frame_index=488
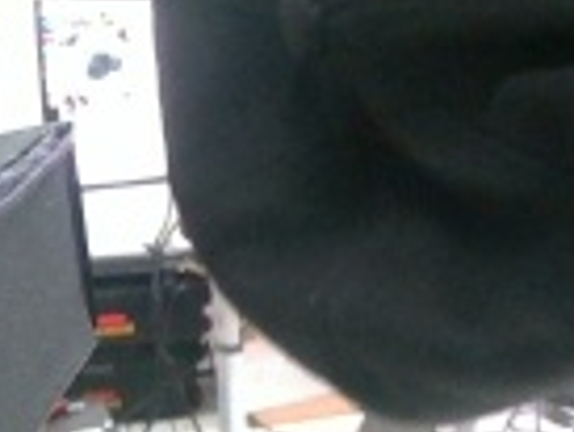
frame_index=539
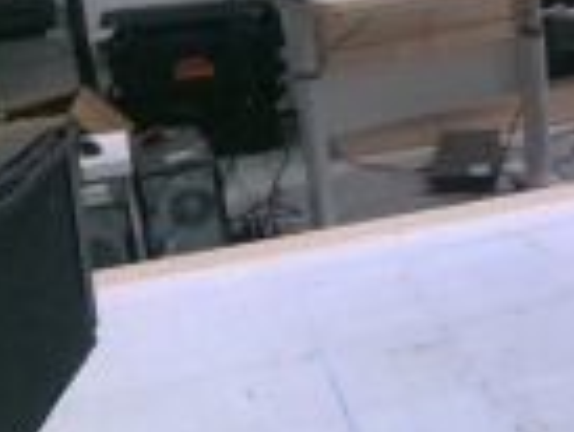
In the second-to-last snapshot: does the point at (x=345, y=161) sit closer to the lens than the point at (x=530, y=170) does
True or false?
false
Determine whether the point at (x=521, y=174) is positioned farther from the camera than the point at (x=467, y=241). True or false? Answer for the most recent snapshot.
true
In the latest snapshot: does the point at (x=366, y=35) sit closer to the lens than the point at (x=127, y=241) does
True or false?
false
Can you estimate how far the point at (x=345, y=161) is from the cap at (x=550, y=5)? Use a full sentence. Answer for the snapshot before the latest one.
A straight line from the cap at (x=550, y=5) to the point at (x=345, y=161) would be 7.0 cm long.
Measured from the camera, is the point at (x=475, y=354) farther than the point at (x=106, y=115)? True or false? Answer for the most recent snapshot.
false
